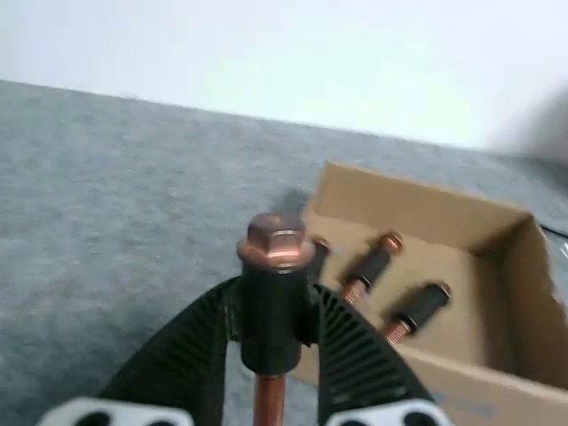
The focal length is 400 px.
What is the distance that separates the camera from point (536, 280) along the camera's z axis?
0.832 ft

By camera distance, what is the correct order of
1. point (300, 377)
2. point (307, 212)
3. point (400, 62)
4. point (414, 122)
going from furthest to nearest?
point (414, 122) → point (400, 62) → point (307, 212) → point (300, 377)

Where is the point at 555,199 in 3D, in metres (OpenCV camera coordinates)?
(0.260, -0.014, 0.400)

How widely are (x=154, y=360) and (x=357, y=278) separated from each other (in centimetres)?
18.9

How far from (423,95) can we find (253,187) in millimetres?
219

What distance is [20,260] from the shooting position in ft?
0.83

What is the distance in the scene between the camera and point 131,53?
0.42m

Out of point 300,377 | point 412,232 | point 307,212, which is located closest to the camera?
point 300,377

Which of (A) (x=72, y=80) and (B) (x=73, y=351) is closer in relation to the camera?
(B) (x=73, y=351)

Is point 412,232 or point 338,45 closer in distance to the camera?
point 412,232

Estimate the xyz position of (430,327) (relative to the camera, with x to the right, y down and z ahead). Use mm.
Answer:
(86, 72, 254)

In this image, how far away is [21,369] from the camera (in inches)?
7.89

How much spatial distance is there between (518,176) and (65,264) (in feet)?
1.40

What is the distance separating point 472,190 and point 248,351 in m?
0.34

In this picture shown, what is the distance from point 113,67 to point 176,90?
0.07 m

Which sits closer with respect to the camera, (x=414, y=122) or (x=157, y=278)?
(x=157, y=278)

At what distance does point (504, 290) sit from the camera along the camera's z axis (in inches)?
11.30

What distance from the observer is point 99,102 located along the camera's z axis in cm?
43.4

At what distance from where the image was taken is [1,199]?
29.6cm

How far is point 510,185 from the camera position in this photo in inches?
16.08

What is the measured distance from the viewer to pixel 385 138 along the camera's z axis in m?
0.46

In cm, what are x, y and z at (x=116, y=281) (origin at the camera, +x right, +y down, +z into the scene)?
(-11.1, 4.3, 25.0)

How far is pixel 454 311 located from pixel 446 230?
0.06m
